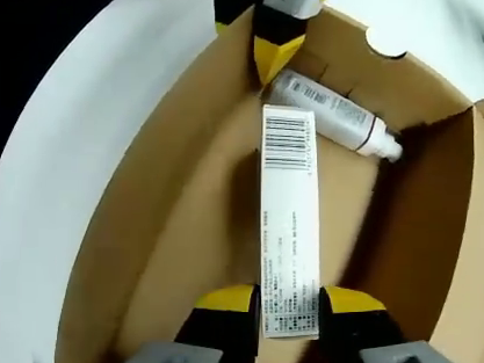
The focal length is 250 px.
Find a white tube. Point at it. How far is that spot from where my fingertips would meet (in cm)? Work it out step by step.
Where the fingertips would meet: at (299, 277), depth ≈ 12.8 cm
White tube: at (337, 115), depth ≈ 16.8 cm
Ahead = object depth − fingertip depth = 16.8 − 12.8 = 4.0 cm
Right of the fingertips ≈ 3.0 cm
Down from the fingertips ≈ -10.0 cm
Distance = √(ahead² + right² + down²) = √(4.0² + 3.0² + (-10.0)²) = 11.2 cm
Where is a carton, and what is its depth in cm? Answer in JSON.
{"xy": [288, 218], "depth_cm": 11.0}
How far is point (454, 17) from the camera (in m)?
0.338
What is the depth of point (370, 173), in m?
0.195
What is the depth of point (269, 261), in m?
0.104
